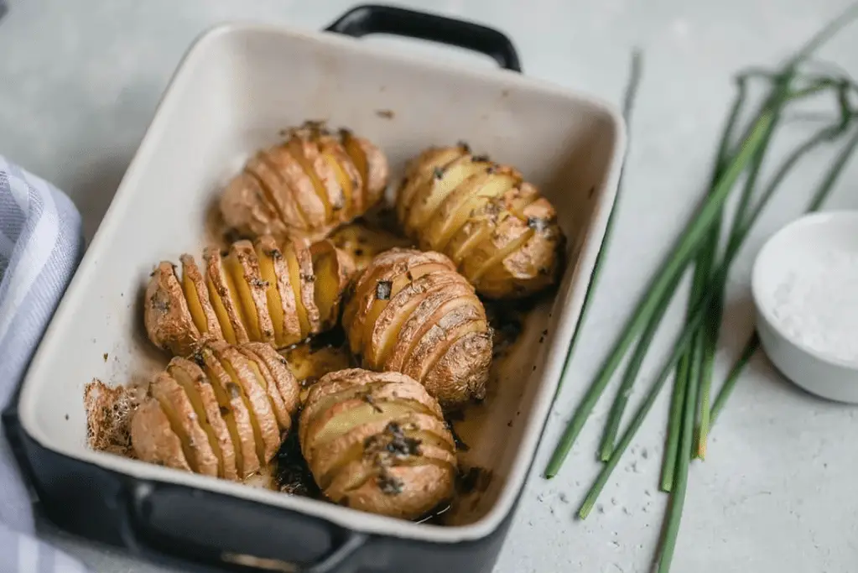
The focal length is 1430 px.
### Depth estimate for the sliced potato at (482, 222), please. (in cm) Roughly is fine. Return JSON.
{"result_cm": 53}

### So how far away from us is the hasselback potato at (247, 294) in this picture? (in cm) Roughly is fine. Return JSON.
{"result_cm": 51}

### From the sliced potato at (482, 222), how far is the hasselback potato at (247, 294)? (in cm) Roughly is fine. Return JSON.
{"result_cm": 9}

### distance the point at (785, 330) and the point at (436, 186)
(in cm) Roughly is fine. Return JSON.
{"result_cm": 14}

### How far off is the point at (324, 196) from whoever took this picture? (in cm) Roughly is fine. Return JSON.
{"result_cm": 55}

